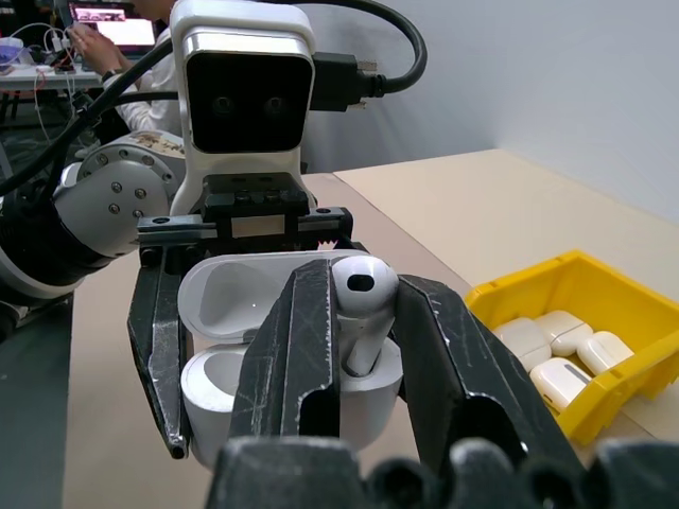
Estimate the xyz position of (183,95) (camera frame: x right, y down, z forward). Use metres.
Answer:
(-0.048, -0.051, 0.133)

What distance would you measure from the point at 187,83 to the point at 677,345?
34.2 centimetres

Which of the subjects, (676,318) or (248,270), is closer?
(248,270)

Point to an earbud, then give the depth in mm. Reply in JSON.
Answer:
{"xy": [361, 308], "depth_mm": 90}

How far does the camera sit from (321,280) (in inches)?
3.31

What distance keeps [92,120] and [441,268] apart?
37.7 centimetres

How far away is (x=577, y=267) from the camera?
0.372m

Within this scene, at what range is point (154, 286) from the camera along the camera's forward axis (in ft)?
0.445

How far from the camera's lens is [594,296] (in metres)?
0.369

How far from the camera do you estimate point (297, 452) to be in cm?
4.7

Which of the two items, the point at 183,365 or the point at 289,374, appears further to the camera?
the point at 183,365

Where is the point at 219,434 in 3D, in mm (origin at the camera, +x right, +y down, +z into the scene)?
(-26, 40, 93)

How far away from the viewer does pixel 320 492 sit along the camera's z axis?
0.142 ft

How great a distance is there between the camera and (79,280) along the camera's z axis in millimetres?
242

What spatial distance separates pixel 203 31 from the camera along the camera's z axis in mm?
122

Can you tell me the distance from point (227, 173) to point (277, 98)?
0.123ft

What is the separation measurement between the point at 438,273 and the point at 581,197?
35.9cm

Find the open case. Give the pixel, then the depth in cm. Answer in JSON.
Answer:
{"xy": [218, 351], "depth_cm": 10.7}

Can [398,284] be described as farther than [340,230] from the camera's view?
No
